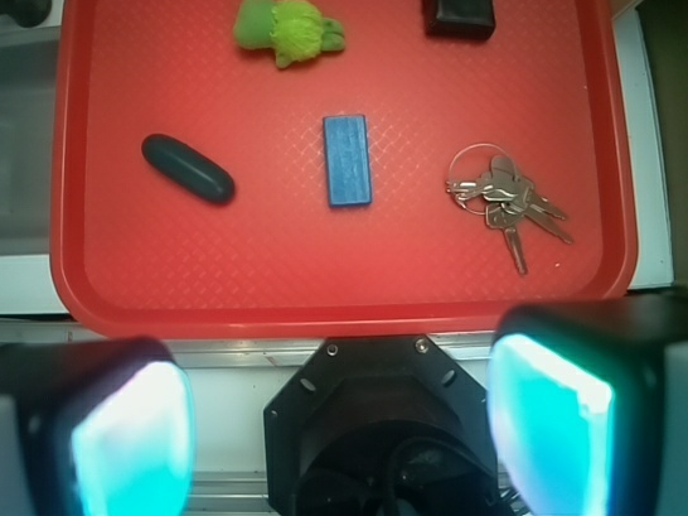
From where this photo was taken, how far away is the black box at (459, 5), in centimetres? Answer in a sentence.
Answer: The range from the camera to the black box at (459, 5) is 28.7 cm.
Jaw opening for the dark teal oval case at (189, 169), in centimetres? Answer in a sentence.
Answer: Side to side, the width of the dark teal oval case at (189, 169) is about 2.5 cm.
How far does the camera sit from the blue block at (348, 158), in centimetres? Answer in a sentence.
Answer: The camera is separated from the blue block at (348, 158) by 28.7 cm.
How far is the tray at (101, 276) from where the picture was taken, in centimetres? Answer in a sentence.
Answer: The distance from the camera to the tray at (101, 276) is 28.9 cm.
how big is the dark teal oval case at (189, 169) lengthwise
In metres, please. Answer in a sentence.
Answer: The estimate for the length of the dark teal oval case at (189, 169) is 0.073 m.
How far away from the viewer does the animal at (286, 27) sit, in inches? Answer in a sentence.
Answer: The animal at (286, 27) sits 11.0 in from the camera.
